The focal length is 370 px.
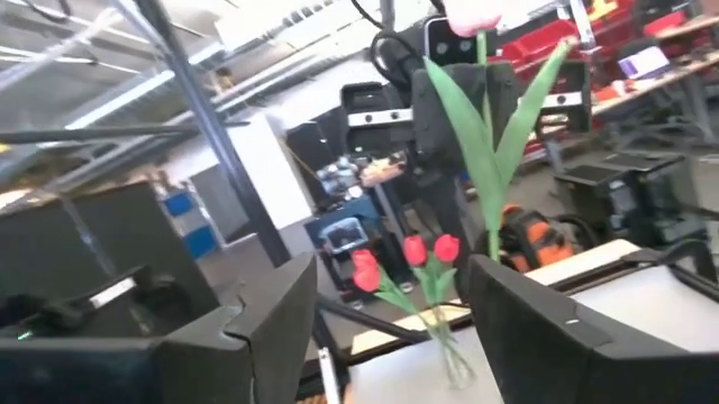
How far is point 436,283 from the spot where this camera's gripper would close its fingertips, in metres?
0.538

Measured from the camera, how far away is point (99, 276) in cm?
217.5

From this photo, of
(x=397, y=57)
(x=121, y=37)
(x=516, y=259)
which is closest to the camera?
(x=397, y=57)

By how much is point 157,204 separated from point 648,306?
3.192m

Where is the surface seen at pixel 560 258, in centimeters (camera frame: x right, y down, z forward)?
(103.6, 28.7, 188.1)

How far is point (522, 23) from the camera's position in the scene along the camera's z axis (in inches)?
146.01

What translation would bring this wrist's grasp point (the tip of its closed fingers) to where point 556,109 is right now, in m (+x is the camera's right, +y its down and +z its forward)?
(0.132, -0.087, 0.153)

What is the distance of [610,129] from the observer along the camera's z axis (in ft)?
11.295

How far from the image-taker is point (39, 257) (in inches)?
74.77

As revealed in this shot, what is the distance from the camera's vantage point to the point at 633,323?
63.9 centimetres

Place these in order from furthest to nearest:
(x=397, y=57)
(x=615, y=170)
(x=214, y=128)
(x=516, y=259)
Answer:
(x=615, y=170), (x=516, y=259), (x=214, y=128), (x=397, y=57)

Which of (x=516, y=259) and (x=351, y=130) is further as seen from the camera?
(x=516, y=259)

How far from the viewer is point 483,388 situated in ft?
2.134

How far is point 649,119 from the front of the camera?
3.352 meters

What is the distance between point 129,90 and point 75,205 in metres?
1.989

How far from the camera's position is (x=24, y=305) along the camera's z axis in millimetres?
484

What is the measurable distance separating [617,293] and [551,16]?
12.810 feet

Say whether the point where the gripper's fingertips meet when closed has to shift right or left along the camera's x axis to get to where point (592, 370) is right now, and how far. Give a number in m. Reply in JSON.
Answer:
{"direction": "right", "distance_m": 0.026}

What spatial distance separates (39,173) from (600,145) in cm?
606.5

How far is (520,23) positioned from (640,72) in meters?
1.270

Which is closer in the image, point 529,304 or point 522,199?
point 529,304

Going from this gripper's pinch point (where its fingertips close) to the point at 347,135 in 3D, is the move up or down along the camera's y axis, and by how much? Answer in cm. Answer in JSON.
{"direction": "up", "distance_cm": 7.1}

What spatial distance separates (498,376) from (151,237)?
310.9 cm

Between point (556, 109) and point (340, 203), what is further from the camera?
point (340, 203)

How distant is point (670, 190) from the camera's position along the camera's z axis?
196.8cm

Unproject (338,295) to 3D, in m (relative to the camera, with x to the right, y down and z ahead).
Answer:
(-0.196, 0.811, 3.201)

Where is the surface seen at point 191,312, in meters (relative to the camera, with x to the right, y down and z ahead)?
(-0.345, 0.222, 0.736)
